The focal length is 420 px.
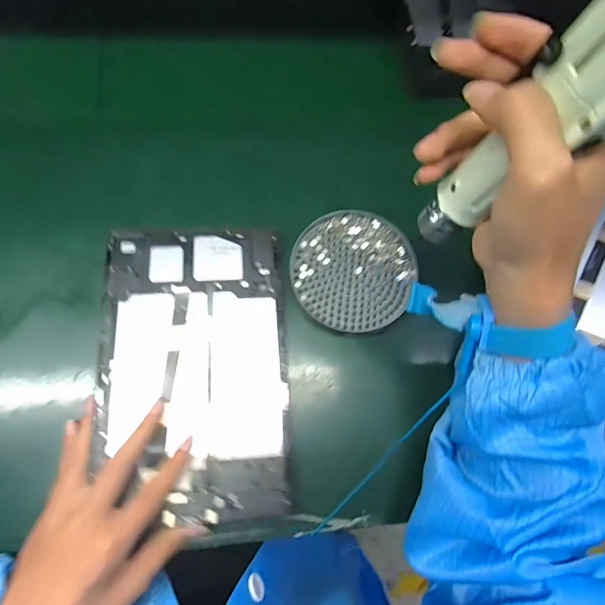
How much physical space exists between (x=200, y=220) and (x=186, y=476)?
0.900ft

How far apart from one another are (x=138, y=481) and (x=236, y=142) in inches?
14.51

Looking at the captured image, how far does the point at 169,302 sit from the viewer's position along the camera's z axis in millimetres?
363

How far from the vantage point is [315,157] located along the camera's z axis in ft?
1.742

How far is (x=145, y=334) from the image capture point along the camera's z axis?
0.356m

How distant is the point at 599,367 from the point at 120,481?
12.60 inches

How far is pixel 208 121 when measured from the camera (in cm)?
46.6

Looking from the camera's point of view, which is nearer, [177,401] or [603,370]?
[603,370]

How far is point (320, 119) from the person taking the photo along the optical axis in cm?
52.4

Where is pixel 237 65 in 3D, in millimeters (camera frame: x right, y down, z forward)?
(-73, -265, 470)

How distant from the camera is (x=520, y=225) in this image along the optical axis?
0.635ft

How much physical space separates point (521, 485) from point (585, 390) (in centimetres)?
7.3

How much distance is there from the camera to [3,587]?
27.8 centimetres

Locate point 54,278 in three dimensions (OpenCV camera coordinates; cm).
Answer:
(-22.0, -2.1, 37.5)

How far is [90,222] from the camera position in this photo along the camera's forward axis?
0.395 metres

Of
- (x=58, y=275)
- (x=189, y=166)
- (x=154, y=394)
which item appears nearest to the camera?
(x=154, y=394)

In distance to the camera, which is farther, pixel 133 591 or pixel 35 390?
pixel 35 390

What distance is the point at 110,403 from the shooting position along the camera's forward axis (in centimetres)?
34.0

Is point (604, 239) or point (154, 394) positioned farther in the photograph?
point (604, 239)

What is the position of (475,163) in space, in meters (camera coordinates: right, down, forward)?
(0.093, -0.074, 0.225)

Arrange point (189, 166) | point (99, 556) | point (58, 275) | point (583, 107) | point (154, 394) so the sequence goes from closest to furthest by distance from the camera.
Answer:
point (583, 107) < point (99, 556) < point (154, 394) < point (58, 275) < point (189, 166)

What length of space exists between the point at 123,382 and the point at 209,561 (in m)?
0.193

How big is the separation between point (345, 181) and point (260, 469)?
364 mm
